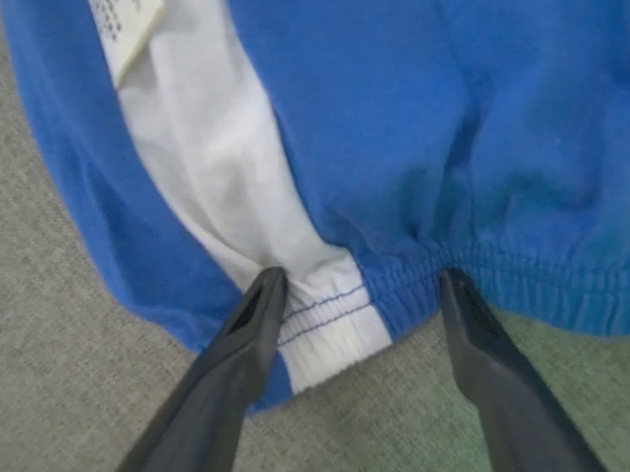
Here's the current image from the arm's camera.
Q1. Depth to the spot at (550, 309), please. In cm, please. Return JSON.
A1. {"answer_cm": 8.6}

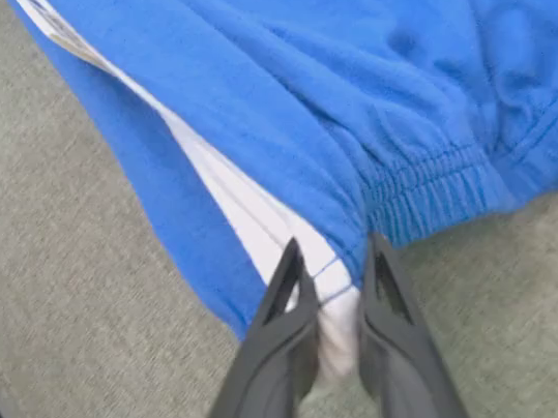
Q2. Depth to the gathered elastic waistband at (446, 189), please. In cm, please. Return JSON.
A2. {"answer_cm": 13.4}

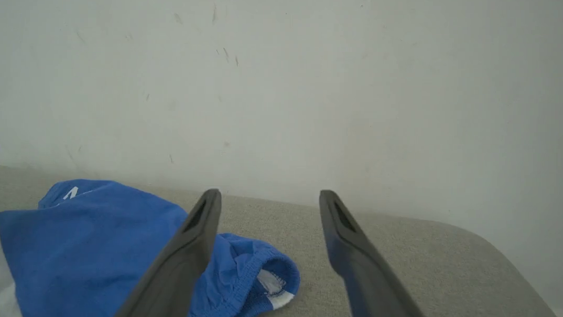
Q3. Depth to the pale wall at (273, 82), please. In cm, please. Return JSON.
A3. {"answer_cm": 42.9}

